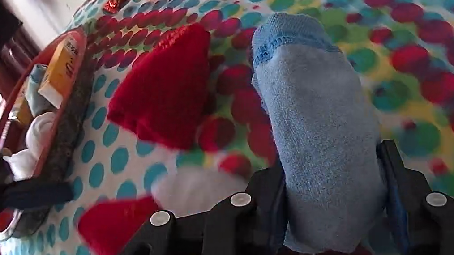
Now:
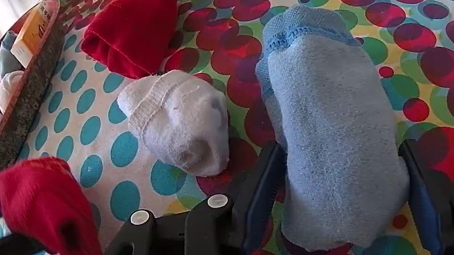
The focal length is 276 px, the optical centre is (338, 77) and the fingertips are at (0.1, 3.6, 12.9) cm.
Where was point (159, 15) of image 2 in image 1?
[187, 80]
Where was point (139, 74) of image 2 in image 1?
[172, 147]
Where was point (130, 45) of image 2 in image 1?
[158, 121]
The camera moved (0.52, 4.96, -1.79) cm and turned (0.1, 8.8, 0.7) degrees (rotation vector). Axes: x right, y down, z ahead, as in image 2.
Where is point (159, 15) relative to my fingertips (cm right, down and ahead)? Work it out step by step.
In image 1: (187, 80)
Lens distortion: too large to triangulate
Depth: about 16.1 cm
Right of the camera: about -12.6 cm
Down from the camera: about -4.4 cm
From the fingertips = (right, down, depth) - fingertips = (-12.6, -4.4, 16.1) - (0.1, 3.6, 12.9) = (-12.7, -8.0, 3.2) cm
Would closing now pinch that exact spot? no
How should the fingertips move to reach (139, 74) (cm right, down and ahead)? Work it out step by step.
In image 1: (172, 147)
Lens distortion: too large to triangulate
Depth: about 15.3 cm
Right of the camera: about -13.6 cm
Down from the camera: about -0.3 cm
From the fingertips = (right, down, depth) - fingertips = (-13.6, -0.3, 15.3) - (0.1, 3.6, 12.9) = (-13.7, -3.9, 2.4) cm
Would closing now pinch that exact spot? no
